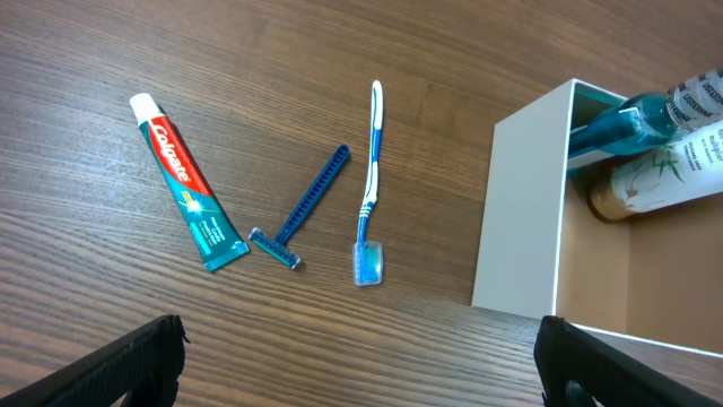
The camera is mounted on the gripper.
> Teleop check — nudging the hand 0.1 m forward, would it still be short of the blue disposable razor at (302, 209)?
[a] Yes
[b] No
a
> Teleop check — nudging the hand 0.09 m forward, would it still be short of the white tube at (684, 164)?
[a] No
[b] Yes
b
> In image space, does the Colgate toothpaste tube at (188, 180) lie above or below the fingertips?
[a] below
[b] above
b
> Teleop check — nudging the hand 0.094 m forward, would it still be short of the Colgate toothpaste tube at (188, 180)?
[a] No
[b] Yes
b
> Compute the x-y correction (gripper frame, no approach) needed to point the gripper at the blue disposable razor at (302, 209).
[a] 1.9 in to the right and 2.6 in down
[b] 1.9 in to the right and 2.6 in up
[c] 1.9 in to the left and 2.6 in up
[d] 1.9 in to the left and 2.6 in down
d
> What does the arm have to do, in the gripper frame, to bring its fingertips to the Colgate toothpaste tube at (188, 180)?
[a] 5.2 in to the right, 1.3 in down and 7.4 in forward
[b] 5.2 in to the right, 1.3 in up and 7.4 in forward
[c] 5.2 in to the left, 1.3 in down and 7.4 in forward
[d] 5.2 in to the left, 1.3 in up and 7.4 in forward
c
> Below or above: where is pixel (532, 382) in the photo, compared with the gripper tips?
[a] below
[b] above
a
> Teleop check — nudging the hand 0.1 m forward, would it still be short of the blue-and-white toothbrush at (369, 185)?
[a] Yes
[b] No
a
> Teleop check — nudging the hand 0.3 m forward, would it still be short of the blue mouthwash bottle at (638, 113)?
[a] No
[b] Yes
a
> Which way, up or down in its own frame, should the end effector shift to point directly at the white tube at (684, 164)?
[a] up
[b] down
b
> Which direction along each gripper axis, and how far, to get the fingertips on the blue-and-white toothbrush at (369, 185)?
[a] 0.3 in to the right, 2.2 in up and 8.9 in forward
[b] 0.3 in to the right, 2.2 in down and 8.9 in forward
b
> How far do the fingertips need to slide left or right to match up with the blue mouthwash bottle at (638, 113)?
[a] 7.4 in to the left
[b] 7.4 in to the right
b
